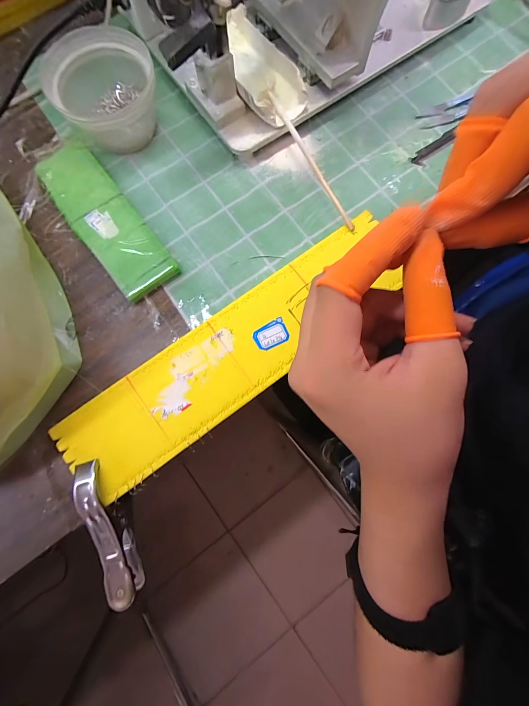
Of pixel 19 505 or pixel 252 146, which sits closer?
pixel 19 505

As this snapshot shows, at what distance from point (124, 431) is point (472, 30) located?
0.580m

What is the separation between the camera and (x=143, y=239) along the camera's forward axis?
0.277 metres

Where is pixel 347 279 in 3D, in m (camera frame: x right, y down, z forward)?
(0.036, -0.032, 0.125)

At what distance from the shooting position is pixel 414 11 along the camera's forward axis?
317 millimetres

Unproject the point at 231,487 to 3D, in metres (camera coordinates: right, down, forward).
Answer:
(-0.099, 0.405, 0.874)

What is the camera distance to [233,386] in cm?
25.0

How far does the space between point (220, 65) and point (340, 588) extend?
43.21 inches

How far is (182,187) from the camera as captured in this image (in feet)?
0.988

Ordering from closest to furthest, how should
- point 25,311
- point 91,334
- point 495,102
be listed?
point 495,102 → point 25,311 → point 91,334

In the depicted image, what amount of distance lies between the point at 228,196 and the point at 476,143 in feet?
0.746

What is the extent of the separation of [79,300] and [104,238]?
64 millimetres

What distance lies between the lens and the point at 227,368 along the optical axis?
0.832ft

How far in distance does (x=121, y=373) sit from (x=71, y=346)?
52 mm

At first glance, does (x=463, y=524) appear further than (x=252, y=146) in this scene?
No

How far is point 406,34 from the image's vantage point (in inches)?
12.17

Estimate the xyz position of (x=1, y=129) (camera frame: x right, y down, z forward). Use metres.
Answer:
(-0.282, -0.240, 0.312)

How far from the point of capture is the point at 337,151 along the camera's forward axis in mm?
308

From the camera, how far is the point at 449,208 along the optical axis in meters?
0.132

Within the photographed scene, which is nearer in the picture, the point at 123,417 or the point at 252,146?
the point at 123,417

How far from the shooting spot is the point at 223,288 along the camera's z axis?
0.916 ft

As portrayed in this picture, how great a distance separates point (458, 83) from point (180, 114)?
314mm

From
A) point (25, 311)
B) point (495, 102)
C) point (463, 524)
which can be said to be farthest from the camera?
point (25, 311)
